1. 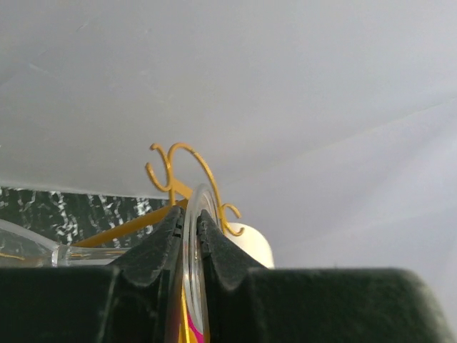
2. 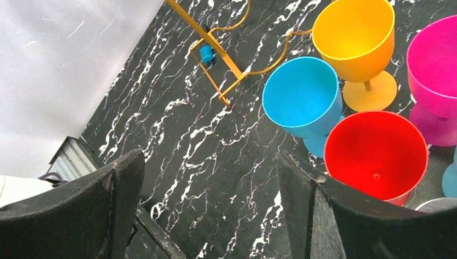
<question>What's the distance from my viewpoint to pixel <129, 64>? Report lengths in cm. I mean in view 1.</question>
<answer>32 centimetres</answer>
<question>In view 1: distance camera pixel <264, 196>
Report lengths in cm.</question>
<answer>99 centimetres</answer>
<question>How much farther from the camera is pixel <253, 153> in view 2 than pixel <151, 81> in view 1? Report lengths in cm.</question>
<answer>15 centimetres</answer>
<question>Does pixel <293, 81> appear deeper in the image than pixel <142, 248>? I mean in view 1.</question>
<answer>yes</answer>
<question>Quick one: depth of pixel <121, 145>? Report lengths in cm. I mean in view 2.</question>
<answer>69 centimetres</answer>
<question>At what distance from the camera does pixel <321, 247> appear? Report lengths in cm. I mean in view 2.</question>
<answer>9 centimetres</answer>
